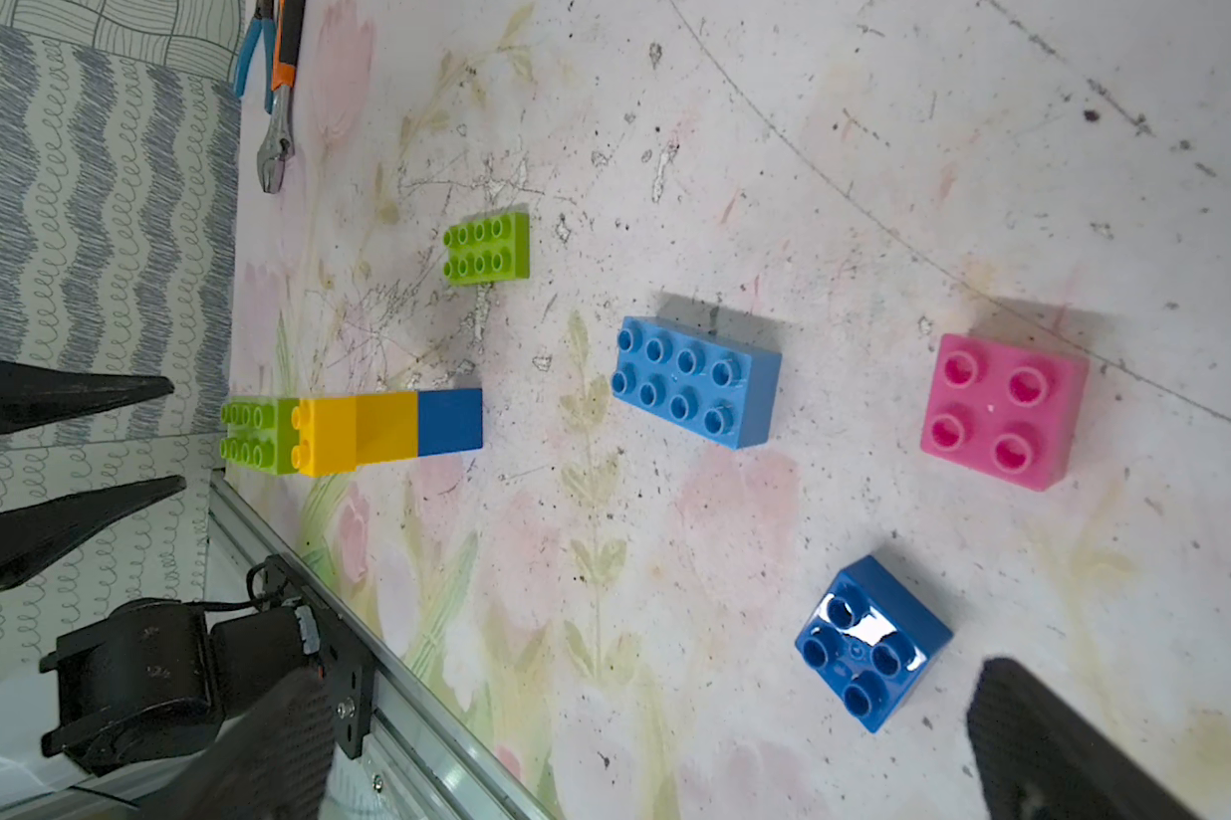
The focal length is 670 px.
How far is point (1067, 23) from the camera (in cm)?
18.0
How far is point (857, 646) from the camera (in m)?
0.20
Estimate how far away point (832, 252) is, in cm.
22.8
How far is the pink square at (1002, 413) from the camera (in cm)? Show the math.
Real span ≈ 3.2 cm
Edge pixels: (990, 476), (1015, 347)
Apparent span = √((1015 − 990)² + (476 − 347)²) = 131 px
Distance = focal length × real span / apparent span = 670 × 3.2 / 131 = 16.4 cm
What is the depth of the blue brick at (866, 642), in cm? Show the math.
Real span ≈ 3.6 cm
Edge pixels: (827, 684), (911, 595)
Apparent span = √((911 − 827)² + (684 − 595)²) = 122 px
Distance = focal length × real span / apparent span = 670 × 3.6 / 122 = 19.8 cm
